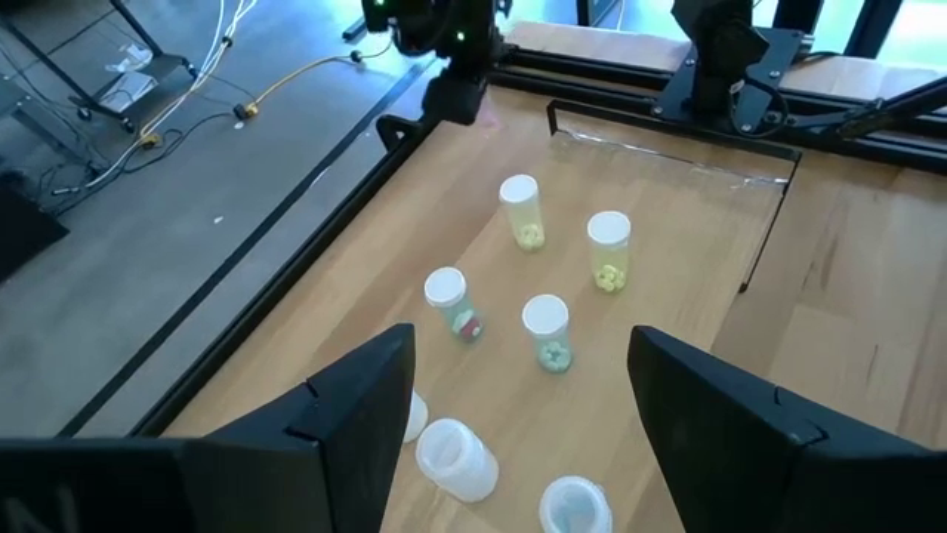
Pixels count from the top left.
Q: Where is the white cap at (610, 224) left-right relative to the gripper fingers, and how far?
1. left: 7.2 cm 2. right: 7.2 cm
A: 2. right: 7.2 cm
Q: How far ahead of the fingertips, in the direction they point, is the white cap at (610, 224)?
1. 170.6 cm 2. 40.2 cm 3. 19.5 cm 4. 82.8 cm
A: 3. 19.5 cm
